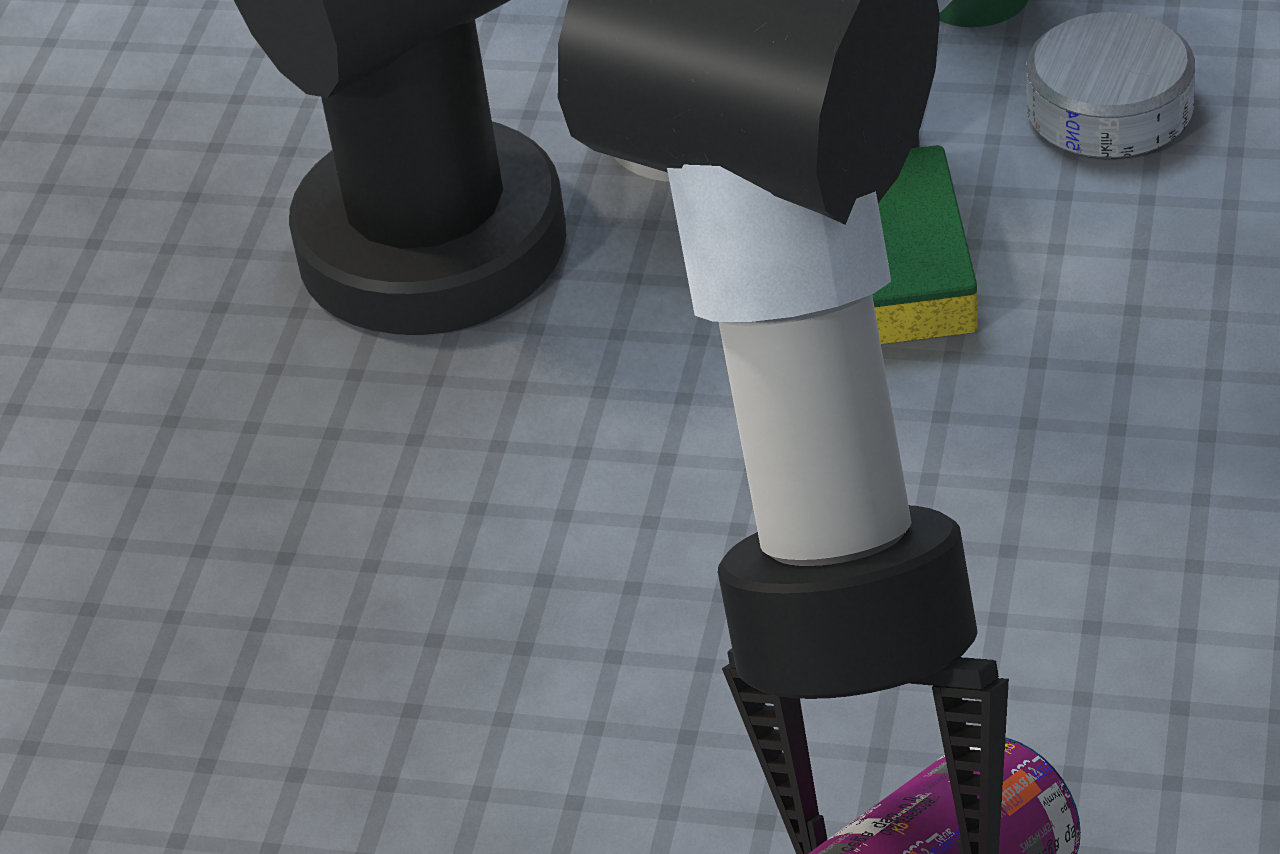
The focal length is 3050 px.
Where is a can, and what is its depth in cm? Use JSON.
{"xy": [1110, 85], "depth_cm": 153.7}
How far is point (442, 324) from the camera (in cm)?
149.6
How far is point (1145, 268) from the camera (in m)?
1.489
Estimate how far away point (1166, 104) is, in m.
1.530
